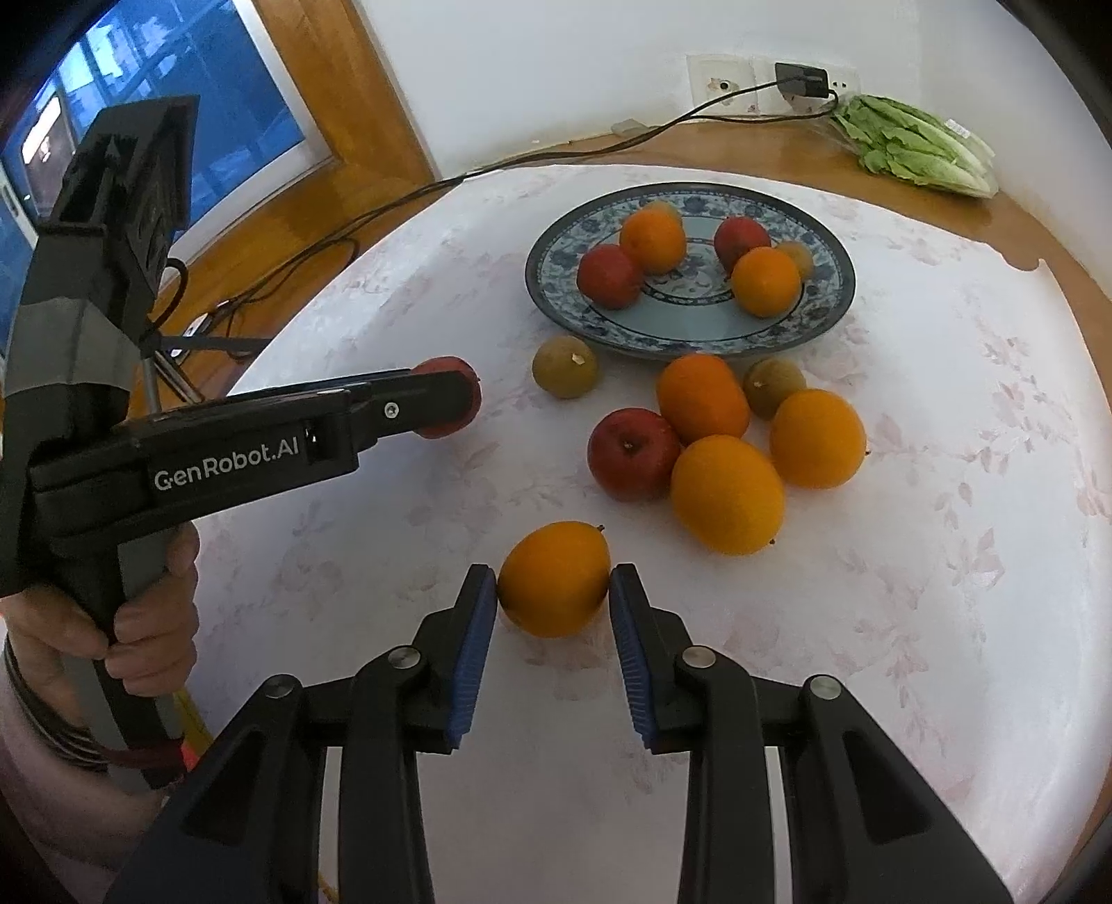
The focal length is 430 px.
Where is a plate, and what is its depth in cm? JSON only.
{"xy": [830, 312], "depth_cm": 15.3}
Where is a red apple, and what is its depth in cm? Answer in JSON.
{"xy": [632, 452], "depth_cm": 13.2}
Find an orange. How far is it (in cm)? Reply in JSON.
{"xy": [553, 578], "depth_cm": 11.3}
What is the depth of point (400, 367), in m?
0.227
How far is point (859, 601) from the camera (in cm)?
11.1
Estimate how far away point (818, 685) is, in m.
0.064
